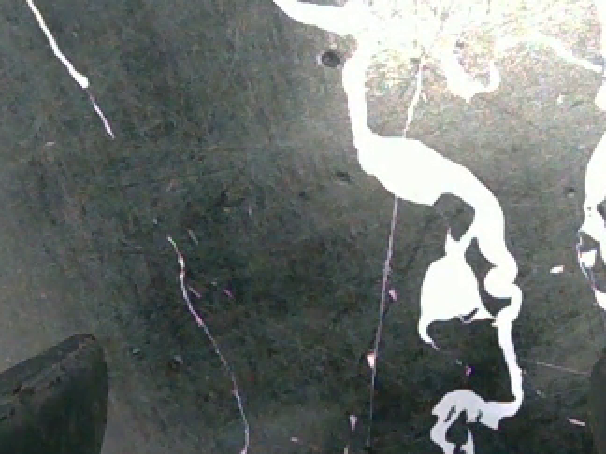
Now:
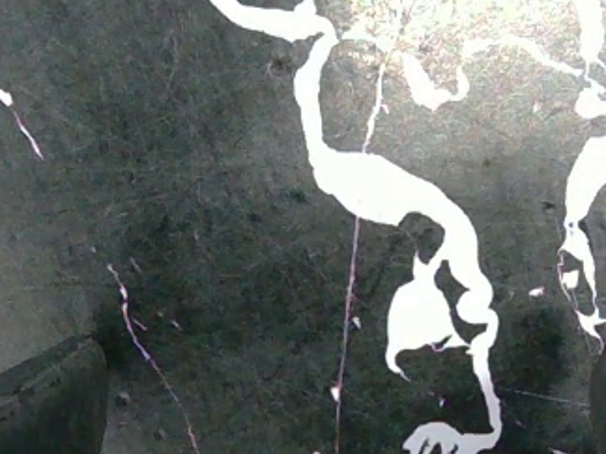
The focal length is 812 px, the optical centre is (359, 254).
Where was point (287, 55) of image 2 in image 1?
[337, 47]
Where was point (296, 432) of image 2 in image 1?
[334, 396]
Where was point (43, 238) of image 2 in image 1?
[111, 210]
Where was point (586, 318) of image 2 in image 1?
[602, 295]
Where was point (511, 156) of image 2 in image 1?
[536, 143]
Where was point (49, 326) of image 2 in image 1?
[112, 291]
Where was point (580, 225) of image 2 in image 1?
[598, 208]
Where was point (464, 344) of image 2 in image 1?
[490, 317]
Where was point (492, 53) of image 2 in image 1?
[522, 49]
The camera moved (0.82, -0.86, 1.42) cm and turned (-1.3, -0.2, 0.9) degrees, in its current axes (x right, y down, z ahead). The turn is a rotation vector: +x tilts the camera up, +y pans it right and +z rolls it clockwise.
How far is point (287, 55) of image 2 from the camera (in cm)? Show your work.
Match in image 1: (337, 47)
Lens distortion: small
With the camera's turn undone = (337, 47) rotated by (1.3, 0.2, -0.9) degrees = (336, 28)
Shift in x = 336 − 287 = 49 px
Pixels from centre = 336 − 359 = -23 px
Depth = (focal length × move right − pixels from centre × move ahead) / shift = (812 × 0.82 − (-23) × 1.42) / 49 = (665.84 − (-32.66)) / 49 = 698.5 / 49 = 14.3 cm
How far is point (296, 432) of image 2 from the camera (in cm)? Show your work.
Match in image 1: (334, 396)
Lens distortion: small
With the camera's turn undone = (334, 396) rotated by (1.3, 0.2, -0.9) degrees = (339, 377)
Shift in y = 377 − 432 = -55 px
Pixels from centre = 377 − 254 = 123 px
Depth = (focal length × move down − pixels from centre × move ahead) / shift = (812 × (-0.86) − 123 × 1.42) / (-55) = (-698.32 − 174.66) / (-55) = -872.98 / (-55) = 15.9 cm
